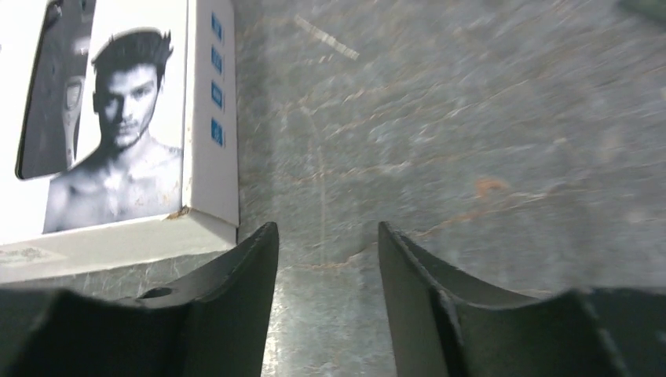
Q: Tell me how far into the scene point <343, 103> sits, measured from the camera.
A: ~24.8 cm
Q: closest to cam between point <437, 125> and point <389, 227>?
A: point <389, 227>
Q: What depth does the camera see point <395, 155> at?
A: ~22.9 cm
Q: how far is it point <389, 227> to point <450, 53>
A: ~16.7 cm
Q: How far does the camera sit from point <492, 208>?
A: ~20.7 cm
Q: Camera distance of point <626, 64>?
A: ~21.4 cm
Q: How far off is point <450, 53> from whoever took this picture?
A: ~24.2 cm
Q: How far is point <343, 103> from point <492, 208>?
A: ~12.4 cm
